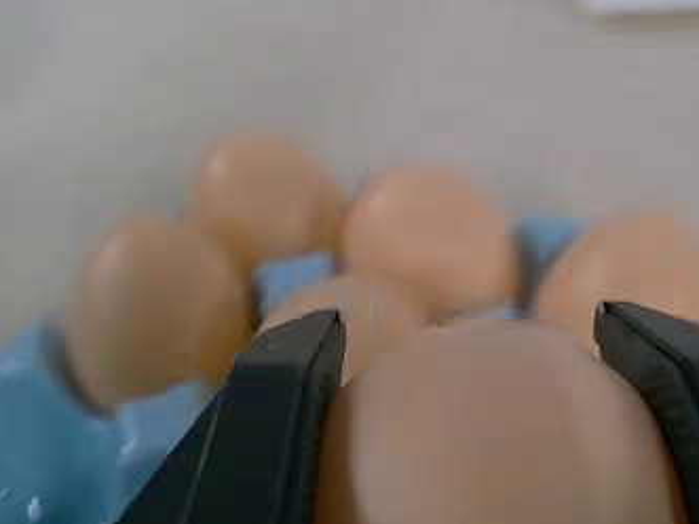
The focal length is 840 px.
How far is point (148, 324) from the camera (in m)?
0.187
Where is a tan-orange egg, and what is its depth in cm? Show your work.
Position in the image: (157, 317)
Edge pixels: (66, 328), (243, 279)
Size in the image = √((243 − 66)² + (328 − 279)²) = 184 px
Physical size ≈ 4.2 cm
Depth = focal length × physical size / size in the image = 840 × 4.2 / 184 = 19.2 cm
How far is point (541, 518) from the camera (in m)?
0.067
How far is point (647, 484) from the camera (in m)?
0.070
